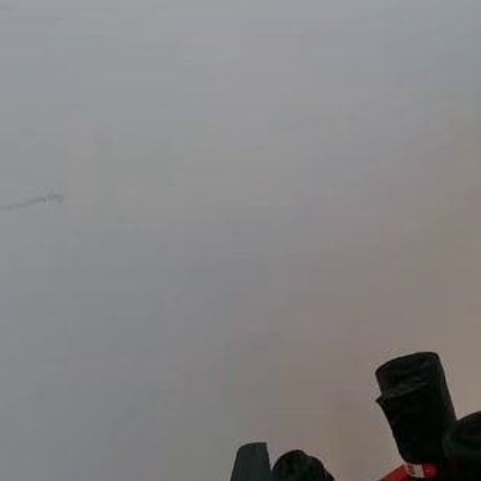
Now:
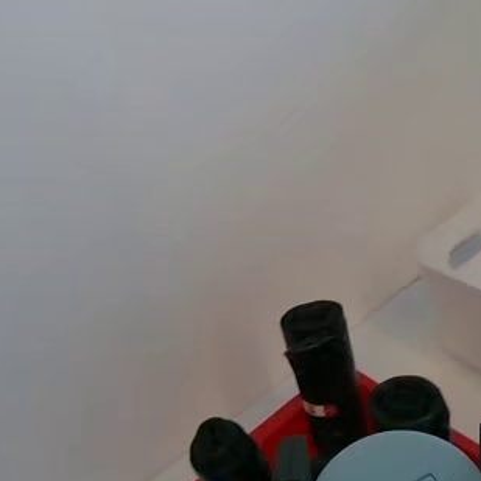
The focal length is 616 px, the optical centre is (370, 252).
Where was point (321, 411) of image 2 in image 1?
[420, 472]
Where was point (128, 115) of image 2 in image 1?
[246, 188]
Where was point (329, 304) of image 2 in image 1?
[427, 354]
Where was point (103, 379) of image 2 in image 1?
[220, 437]
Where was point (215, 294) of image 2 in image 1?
[330, 363]
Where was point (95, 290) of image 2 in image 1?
[214, 346]
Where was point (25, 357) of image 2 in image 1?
[150, 404]
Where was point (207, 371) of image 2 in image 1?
[323, 444]
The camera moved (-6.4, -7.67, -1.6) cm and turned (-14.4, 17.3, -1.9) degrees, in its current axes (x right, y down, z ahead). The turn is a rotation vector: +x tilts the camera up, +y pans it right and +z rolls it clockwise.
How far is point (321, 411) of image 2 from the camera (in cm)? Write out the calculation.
Match in image 1: (420, 472)
Lens distortion: small
Corrected for the turn = (420, 472) rotated by (14.4, -17.3, 1.9) degrees = (228, 309)
Shift in y = 309 − 411 = -102 px
Pixels from centre = 309 − 252 = 57 px
Depth = (focal length × move down − pixels from centre × move ahead) / shift = (616 × (-7.67) − 57 × (-1.6)) / (-102) = (-4724.72 − (-91.2)) / (-102) = -4633.52 / (-102) = 45.4 cm
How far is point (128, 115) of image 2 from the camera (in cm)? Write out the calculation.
Match in image 1: (246, 188)
Lens distortion: small
Corrected for the turn = (246, 188) rotated by (14.4, -17.3, 1.9) degrees = (21, -5)
Shift in y = -5 − 115 = -120 px
Pixels from centre = -5 − 252 = -257 px
Depth = (focal length × move down − pixels from centre × move ahead) / shift = (616 × (-7.67) − (-257) × (-1.6)) / (-120) = (-4724.72 − 411.2) / (-120) = -5135.92 / (-120) = 42.8 cm
